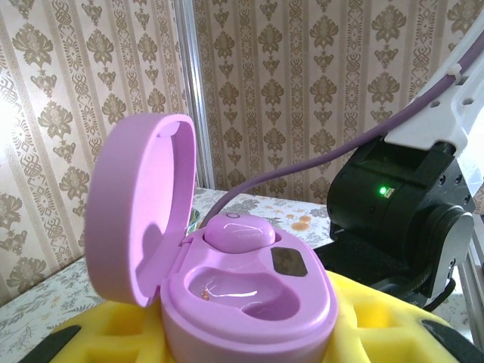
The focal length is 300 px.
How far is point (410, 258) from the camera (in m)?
0.178
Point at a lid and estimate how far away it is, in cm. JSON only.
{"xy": [148, 241], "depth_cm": 7.7}
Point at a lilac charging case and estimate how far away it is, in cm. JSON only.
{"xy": [280, 314], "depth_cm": 6.2}
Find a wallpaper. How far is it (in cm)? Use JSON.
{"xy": [86, 63], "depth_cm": 62.8}
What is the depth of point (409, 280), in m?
0.181
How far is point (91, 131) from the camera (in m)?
0.652
